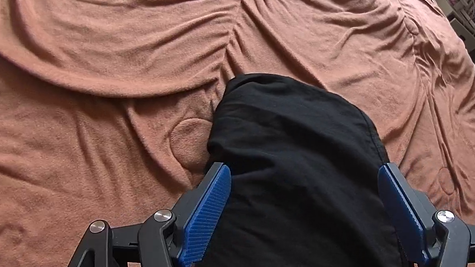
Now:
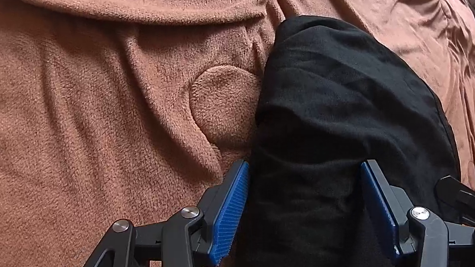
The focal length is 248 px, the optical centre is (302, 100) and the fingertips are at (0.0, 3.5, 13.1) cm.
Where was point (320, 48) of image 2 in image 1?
[244, 100]
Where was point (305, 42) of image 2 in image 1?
[235, 97]
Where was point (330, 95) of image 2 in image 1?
[246, 132]
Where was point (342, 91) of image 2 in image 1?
[257, 128]
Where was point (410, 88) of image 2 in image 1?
[338, 118]
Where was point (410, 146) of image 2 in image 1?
[324, 165]
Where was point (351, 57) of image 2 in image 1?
[272, 102]
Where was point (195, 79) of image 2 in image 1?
[172, 130]
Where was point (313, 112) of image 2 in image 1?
[232, 144]
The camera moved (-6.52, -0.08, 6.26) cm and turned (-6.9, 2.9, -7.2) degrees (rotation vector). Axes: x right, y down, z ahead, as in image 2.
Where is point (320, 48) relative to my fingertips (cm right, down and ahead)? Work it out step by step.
In image 1: (244, 100)
Lens distortion: small
Corrected for the turn = (244, 100) rotated by (6.9, -2.9, 7.2) degrees = (232, 62)
Shift in x = 232 - 320 = -88 px
Pixels from centre = 232 - 302 = -70 px
Depth = (focal length * move right - pixels from centre * move ahead) / shift = (248 * (-6.52) - (-70) * 6.26) / (-88) = (-1616.96 - (-438.2)) / (-88) = -1178.76 / (-88) = 13.4 cm
Right of the camera = (x - centre x) * depth / focal length = (320 - 302) * 13.4 / 248 = 1.0 cm
Down from the camera = (y - centre y) * depth / focal length = (48 - 100) * 13.4 / 248 = -2.8 cm
Offset = (right, down, depth) - fingertips = (1.0, -2.8, 13.4) - (0.0, 3.5, 13.1) = (1.0, -6.3, 0.3) cm
Would the fingertips close on that exact spot? no
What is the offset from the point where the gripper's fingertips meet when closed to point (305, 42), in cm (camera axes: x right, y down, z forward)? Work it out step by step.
In image 1: (235, 97)
Lens distortion: small
Corrected for the turn = (235, 97) rotated by (6.9, -2.9, 7.2) degrees = (223, 57)
Shift in x = 223 - 305 = -82 px
Pixels from centre = 223 - 302 = -79 px
Depth = (focal length * move right - pixels from centre * move ahead) / shift = (248 * (-6.52) - (-79) * 6.26) / (-82) = (-1616.96 - (-494.54)) / (-82) = -1122.42 / (-82) = 13.7 cm
Right of the camera = (x - centre x) * depth / focal length = (305 - 302) * 13.7 / 248 = 0.2 cm
Down from the camera = (y - centre y) * depth / focal length = (42 - 100) * 13.7 / 248 = -3.2 cm
Offset = (right, down, depth) - fingertips = (0.2, -3.2, 13.7) - (0.0, 3.5, 13.1) = (0.2, -6.7, 0.6) cm
Would the fingertips close on that exact spot? no
